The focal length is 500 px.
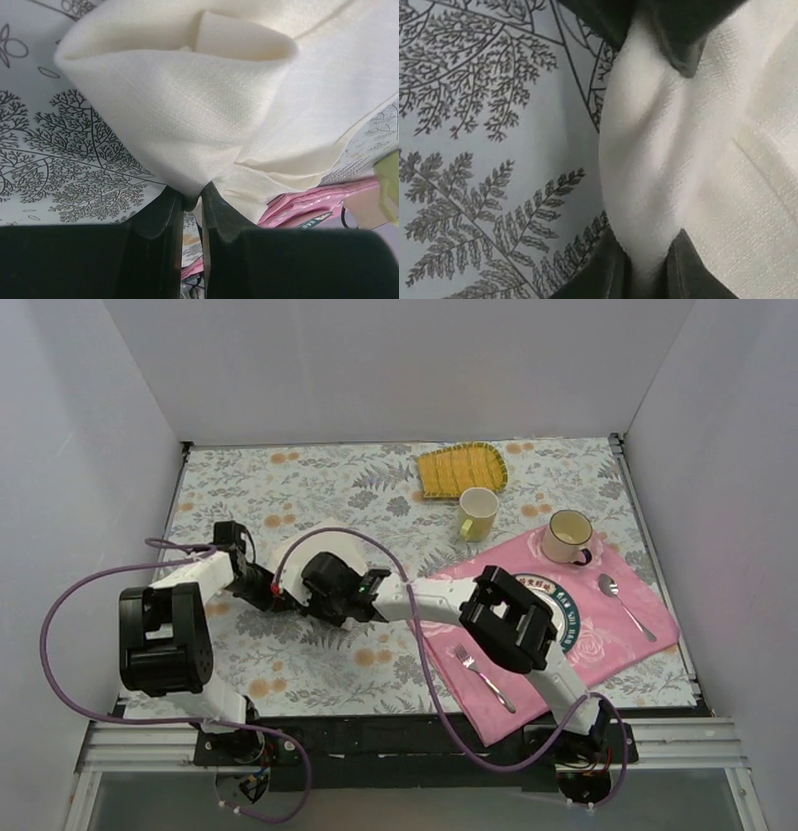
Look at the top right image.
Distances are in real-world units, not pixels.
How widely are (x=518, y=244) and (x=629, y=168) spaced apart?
4.5 cm

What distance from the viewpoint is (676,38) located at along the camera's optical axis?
100mm

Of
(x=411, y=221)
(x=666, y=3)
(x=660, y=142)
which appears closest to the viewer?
(x=666, y=3)

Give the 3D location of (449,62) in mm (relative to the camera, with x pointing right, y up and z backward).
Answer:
(-41, 24, -146)

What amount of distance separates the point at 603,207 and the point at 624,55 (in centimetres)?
4.8

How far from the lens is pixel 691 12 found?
0.083m

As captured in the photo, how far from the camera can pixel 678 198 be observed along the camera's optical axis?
0.427 ft

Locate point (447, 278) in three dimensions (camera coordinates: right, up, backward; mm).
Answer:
(-45, -39, -152)

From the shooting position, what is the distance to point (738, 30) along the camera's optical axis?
13.2cm

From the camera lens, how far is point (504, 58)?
14.7cm

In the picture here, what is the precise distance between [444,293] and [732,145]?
0.097 meters

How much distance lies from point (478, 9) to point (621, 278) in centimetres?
8.7

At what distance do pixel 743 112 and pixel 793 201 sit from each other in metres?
0.032

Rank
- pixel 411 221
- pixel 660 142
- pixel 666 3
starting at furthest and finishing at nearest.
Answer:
pixel 411 221 → pixel 660 142 → pixel 666 3

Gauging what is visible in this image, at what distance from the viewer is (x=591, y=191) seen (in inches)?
5.96

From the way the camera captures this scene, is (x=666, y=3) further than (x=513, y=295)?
No

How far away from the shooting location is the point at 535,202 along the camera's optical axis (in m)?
0.151

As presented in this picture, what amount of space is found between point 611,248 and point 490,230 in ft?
0.151

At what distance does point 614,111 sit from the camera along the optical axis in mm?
133

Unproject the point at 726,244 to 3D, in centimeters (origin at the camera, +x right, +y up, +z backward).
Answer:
(4.0, -3.0, -15.1)

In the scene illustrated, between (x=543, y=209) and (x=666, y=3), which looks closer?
(x=666, y=3)

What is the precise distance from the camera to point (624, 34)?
122mm
